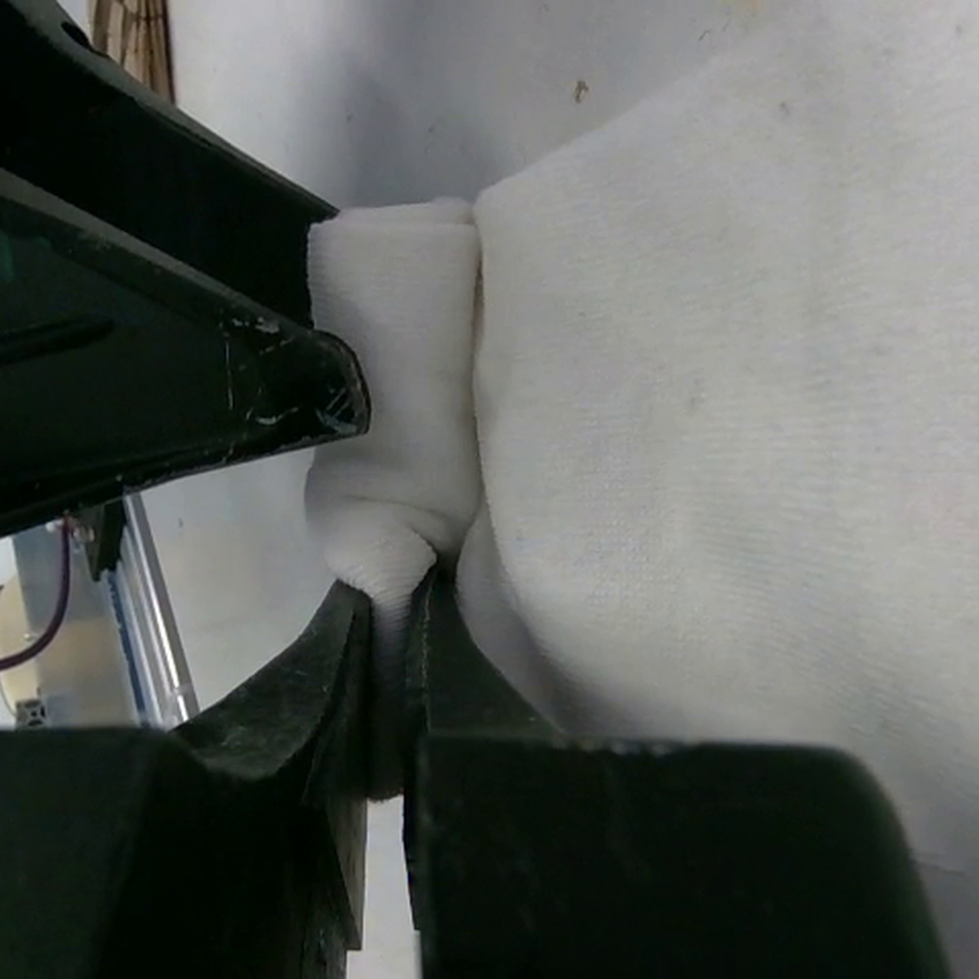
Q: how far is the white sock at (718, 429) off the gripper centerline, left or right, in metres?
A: Right 0.042 metres.
